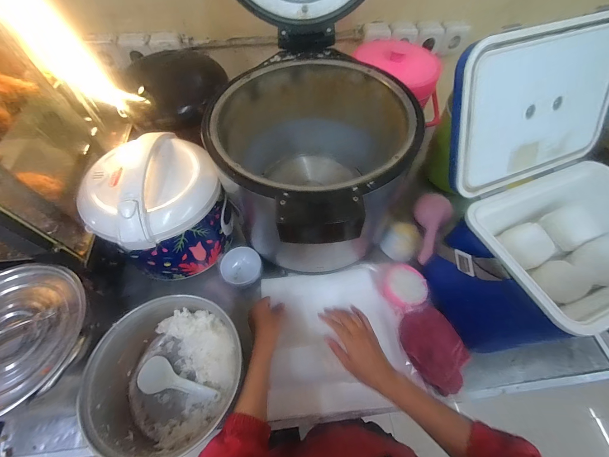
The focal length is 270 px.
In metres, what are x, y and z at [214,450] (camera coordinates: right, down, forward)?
(-0.118, 0.292, 0.352)

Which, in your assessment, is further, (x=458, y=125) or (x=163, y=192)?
(x=163, y=192)

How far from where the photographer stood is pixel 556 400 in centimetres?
52.4

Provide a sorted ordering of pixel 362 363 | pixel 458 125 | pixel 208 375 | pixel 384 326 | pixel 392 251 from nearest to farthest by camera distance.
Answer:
pixel 458 125 < pixel 362 363 < pixel 208 375 < pixel 384 326 < pixel 392 251

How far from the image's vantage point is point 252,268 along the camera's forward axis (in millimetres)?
632

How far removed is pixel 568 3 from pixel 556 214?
0.700 meters

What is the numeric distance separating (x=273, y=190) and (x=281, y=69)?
32.7cm

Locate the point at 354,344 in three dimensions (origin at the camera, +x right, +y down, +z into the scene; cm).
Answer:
(8.4, 19.7, 45.5)

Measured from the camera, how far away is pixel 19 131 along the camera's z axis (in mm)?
425

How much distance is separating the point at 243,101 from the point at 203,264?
1.179 feet

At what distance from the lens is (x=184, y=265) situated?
1.860ft

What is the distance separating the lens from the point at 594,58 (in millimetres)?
452

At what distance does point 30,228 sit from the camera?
42.1 centimetres

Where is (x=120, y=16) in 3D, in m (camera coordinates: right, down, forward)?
(-0.488, -0.560, 0.711)

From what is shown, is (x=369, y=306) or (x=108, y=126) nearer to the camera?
(x=369, y=306)

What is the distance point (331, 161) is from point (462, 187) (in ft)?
1.049

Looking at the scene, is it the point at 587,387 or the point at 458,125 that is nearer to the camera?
the point at 458,125

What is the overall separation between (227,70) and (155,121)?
29.1 centimetres

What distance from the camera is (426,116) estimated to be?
752 mm

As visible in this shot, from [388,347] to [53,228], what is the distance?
659 mm

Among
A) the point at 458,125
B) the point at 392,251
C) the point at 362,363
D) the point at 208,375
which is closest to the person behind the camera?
the point at 458,125

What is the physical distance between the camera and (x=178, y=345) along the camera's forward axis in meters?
0.546

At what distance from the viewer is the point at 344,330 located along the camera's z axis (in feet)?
1.527
